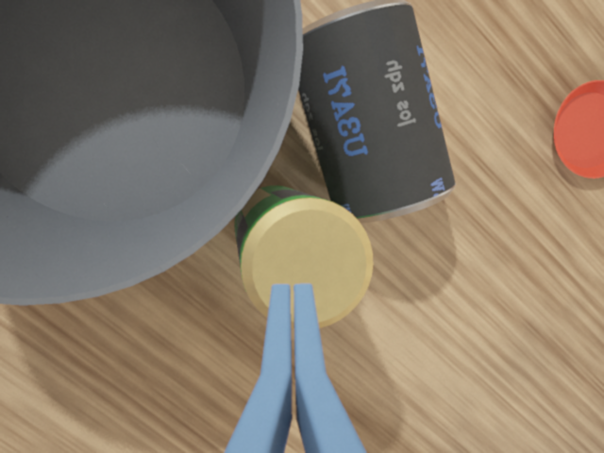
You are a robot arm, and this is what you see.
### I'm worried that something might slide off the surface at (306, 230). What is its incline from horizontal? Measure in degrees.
0°

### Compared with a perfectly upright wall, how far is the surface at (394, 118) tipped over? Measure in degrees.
89°

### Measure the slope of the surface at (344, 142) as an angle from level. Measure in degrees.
46°

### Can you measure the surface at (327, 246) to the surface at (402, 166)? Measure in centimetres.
8.6 centimetres

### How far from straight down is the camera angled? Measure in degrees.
12°

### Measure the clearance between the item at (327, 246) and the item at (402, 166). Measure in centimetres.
0.8 centimetres

